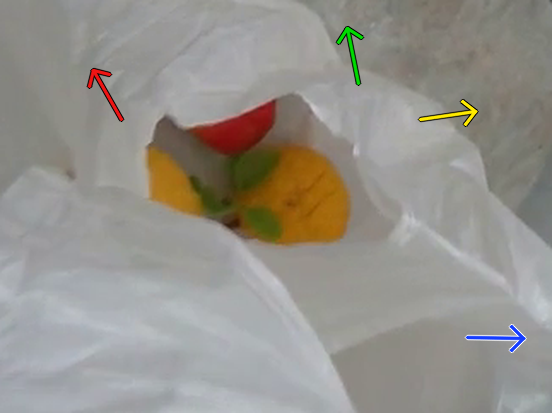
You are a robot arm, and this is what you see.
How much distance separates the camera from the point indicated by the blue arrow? 18.3 cm.
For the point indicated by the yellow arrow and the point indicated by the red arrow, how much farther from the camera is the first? 42.1 cm.
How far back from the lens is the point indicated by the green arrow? 42.6 cm.
